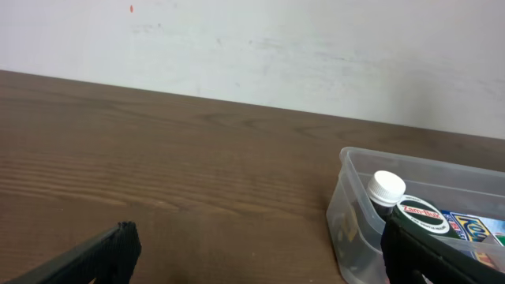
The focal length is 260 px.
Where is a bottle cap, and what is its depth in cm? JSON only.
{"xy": [387, 184], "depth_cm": 23.2}
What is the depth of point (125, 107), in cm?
50.5
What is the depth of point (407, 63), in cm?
58.9
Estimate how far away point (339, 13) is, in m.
0.527
